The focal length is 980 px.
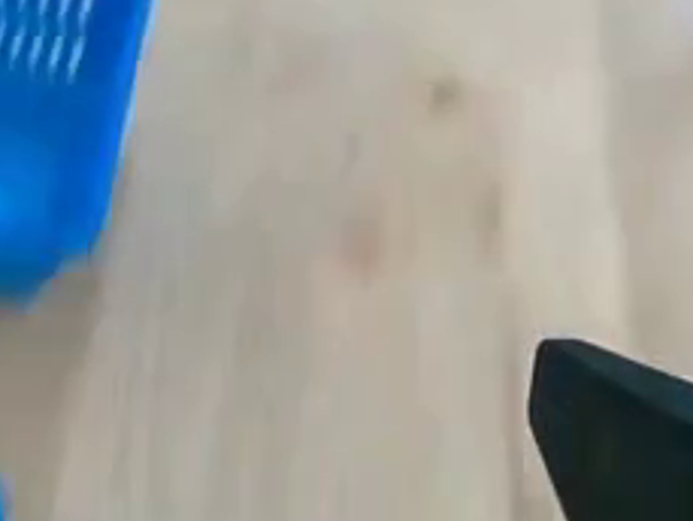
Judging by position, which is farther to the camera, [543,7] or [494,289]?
[543,7]

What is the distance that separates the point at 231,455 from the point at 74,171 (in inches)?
3.85

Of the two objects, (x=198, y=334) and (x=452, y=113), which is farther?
(x=452, y=113)

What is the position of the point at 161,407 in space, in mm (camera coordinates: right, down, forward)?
(-57, 45, 297)

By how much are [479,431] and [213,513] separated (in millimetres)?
94

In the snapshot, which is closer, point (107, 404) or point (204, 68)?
point (107, 404)

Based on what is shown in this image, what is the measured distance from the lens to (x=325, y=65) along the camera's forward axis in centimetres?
39.0

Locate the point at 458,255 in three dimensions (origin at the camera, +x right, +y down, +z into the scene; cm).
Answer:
(3.8, -0.2, 36.6)

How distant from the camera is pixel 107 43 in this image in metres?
0.301

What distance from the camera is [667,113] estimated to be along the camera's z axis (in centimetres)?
44.2

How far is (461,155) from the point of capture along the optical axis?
1.281 ft

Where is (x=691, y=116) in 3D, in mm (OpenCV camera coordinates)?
(142, -62, 447)

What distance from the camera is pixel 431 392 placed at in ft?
1.098

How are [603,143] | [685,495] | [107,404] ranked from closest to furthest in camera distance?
1. [685,495]
2. [107,404]
3. [603,143]

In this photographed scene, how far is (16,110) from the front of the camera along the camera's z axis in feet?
1.071

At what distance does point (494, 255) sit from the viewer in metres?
0.372

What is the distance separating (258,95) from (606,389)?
286 mm

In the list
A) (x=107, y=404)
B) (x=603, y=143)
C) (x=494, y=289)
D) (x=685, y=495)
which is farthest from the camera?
(x=603, y=143)

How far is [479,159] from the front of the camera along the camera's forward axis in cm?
39.3

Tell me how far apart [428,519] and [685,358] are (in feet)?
0.402

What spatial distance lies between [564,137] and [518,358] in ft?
0.348

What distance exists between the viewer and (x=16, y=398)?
0.281 meters

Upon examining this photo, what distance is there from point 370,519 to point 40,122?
0.554 ft
